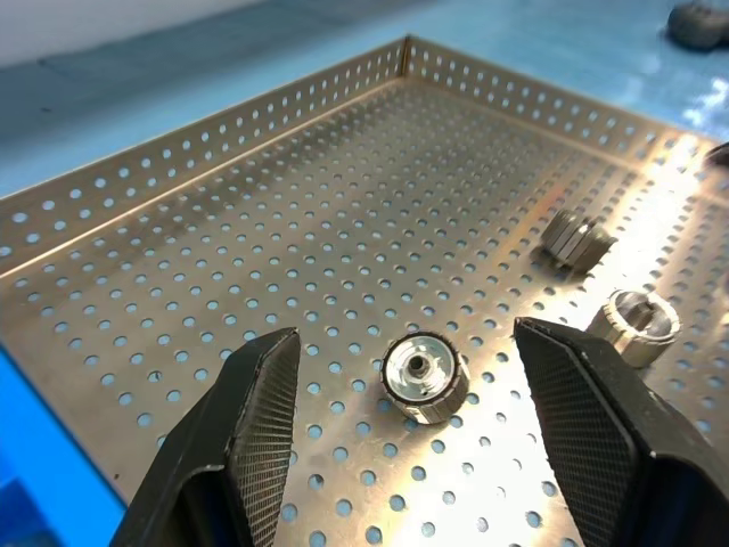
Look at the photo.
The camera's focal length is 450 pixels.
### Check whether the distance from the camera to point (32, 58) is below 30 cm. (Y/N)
N.

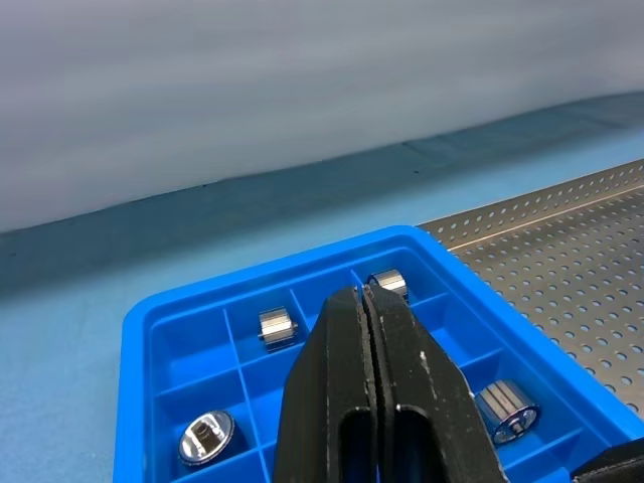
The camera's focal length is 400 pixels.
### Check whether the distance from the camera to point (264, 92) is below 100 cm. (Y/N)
Y.

